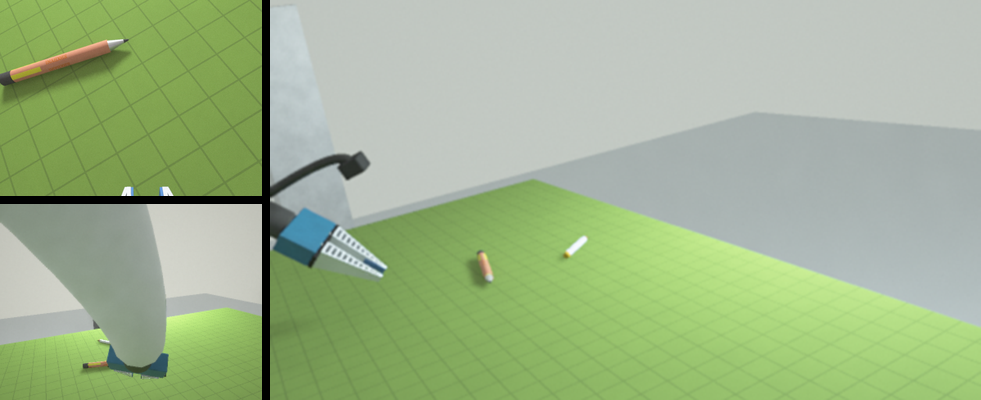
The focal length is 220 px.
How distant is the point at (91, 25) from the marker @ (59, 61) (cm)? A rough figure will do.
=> The distance of the marker @ (59, 61) from the point at (91, 25) is about 6 cm.
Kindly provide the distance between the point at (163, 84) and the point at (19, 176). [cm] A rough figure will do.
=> distance from the point at (163, 84) to the point at (19, 176) is roughly 17 cm
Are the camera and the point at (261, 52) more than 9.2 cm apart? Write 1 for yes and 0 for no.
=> 1
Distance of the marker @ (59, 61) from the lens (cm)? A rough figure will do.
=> The photo places the marker @ (59, 61) at a depth of 24 cm.
